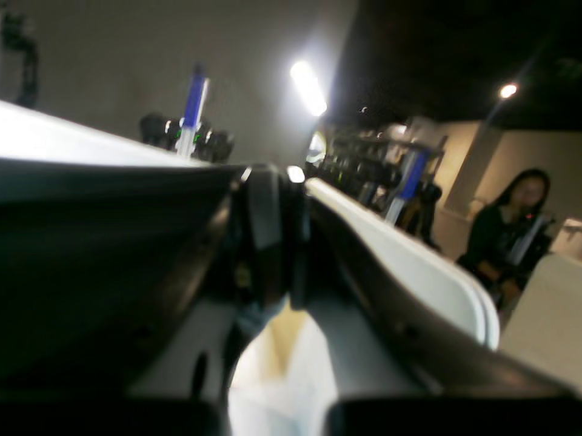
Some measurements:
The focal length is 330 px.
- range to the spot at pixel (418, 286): 48 cm
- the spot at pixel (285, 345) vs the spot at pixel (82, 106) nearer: the spot at pixel (285, 345)
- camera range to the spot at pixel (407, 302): 7 cm
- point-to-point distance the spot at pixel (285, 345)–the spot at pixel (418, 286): 47 cm
